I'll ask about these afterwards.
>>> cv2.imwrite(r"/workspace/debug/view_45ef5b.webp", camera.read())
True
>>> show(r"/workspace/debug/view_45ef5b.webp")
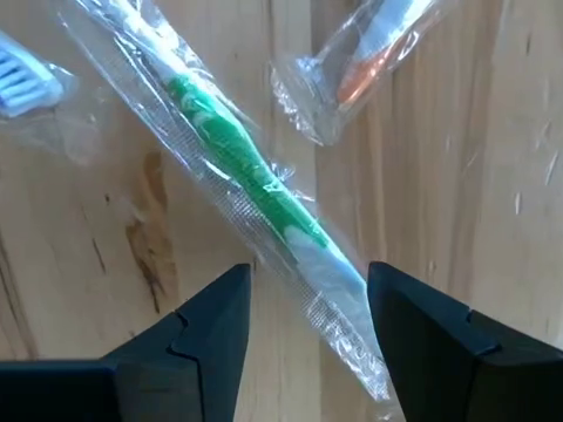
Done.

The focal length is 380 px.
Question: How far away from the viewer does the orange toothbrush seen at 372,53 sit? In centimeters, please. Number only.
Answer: 10.3

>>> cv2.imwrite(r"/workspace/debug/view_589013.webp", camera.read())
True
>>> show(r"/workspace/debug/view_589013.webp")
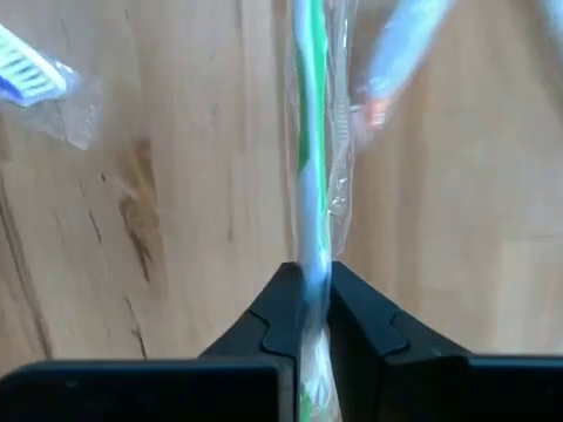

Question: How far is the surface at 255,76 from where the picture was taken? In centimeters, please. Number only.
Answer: 12.7

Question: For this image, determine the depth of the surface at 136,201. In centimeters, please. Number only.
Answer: 13.0

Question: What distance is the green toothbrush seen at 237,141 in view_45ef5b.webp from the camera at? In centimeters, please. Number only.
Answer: 10.0

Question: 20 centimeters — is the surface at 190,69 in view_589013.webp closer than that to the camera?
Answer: Yes

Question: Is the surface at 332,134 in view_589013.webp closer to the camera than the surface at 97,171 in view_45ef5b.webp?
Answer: No

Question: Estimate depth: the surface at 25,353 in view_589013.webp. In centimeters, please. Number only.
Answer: 13.6

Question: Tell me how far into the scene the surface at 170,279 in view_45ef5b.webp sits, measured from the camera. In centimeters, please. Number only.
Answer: 11.3

